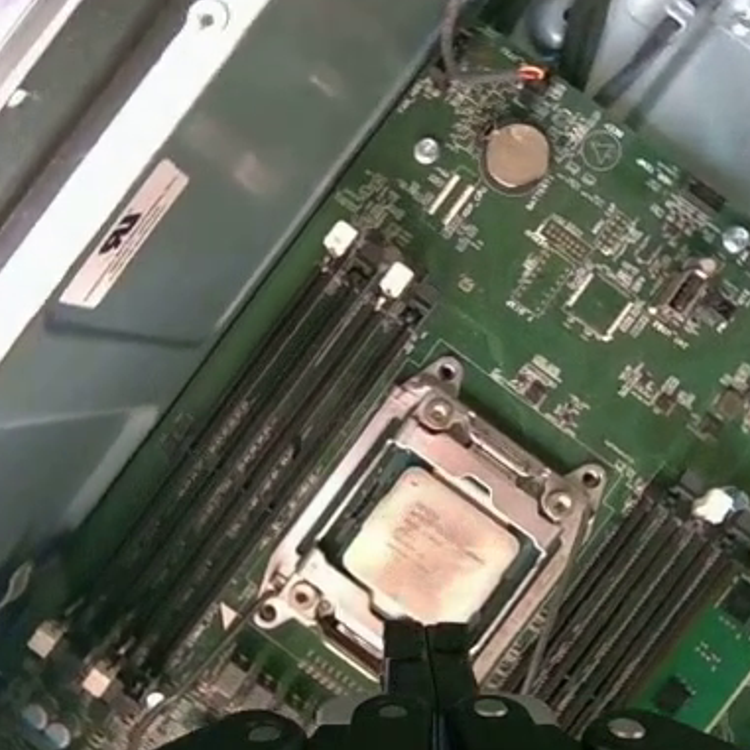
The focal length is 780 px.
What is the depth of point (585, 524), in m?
0.237
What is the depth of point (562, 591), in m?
0.242
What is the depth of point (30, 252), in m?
0.096
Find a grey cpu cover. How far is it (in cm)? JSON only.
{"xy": [510, 469], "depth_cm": 23.8}
